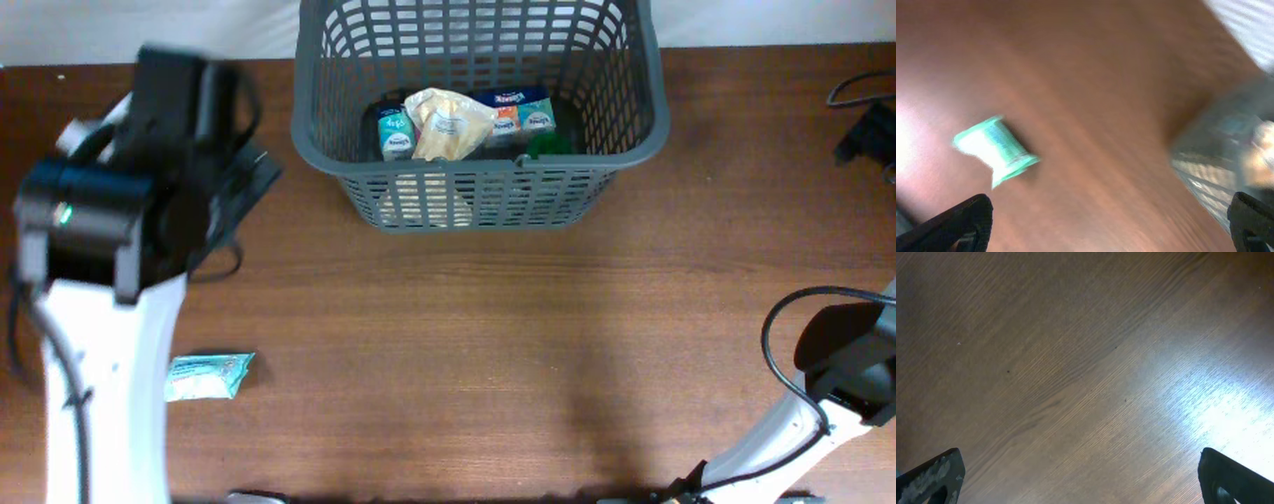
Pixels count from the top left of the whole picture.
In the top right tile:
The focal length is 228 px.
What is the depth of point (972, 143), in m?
0.38
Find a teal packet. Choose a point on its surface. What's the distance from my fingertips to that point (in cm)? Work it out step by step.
Where the fingertips would meet: pixel (1116, 207), depth ≈ 9.5 cm
Teal packet: pixel (996, 151), depth ≈ 37.9 cm
Ahead = object depth − fingertip depth = 37.9 − 9.5 = 28.4 cm
Right of the fingertips ≈ -20.5 cm
Down from the fingertips ≈ 0.8 cm
Distance = √(ahead² + right² + down²) = √(28.4² + (-20.5)² + 0.8²) = 35.0 cm
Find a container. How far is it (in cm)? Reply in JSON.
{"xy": [1202, 174], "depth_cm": 42.4}
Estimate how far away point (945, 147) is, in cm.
40.2
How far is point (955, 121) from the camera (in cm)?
41.0
